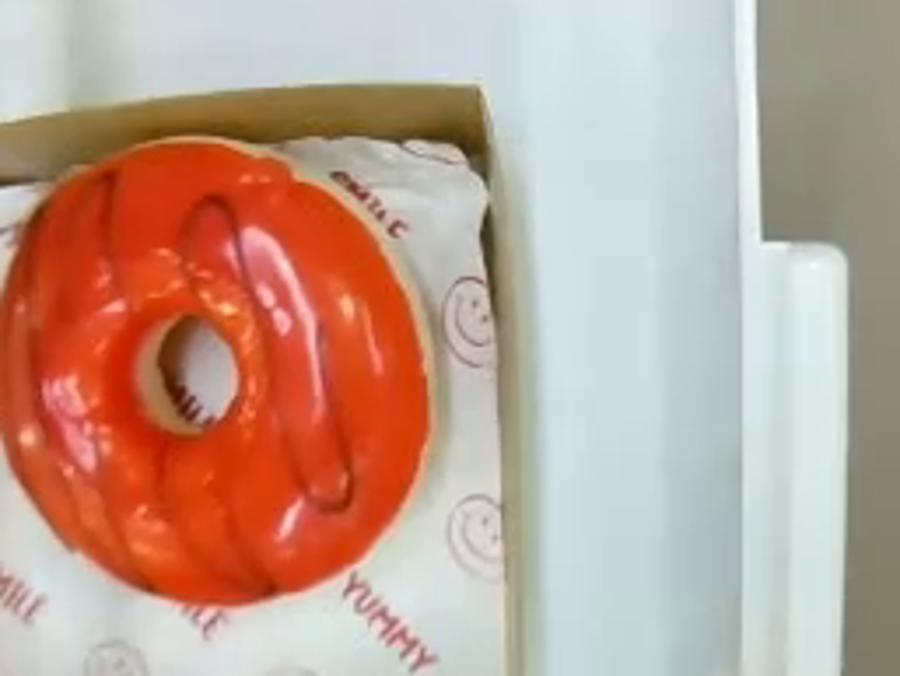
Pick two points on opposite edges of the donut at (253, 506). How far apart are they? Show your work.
True size ≈ 8.8 cm
Opposite edges: (213, 141), (213, 604)
Apparent size = 604 - 141 = 463 px
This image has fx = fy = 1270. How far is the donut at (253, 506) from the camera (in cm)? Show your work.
Distance = focal length × true size / apparent size = 1270 × 8.8 / 463 = 24.1 cm
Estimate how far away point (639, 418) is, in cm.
24.6
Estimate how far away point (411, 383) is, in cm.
23.2
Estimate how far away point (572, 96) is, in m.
0.238
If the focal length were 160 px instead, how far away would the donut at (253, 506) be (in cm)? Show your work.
Distance = focal length × true size / apparent size = 160 × 8.8 / 463 = 3.0 cm
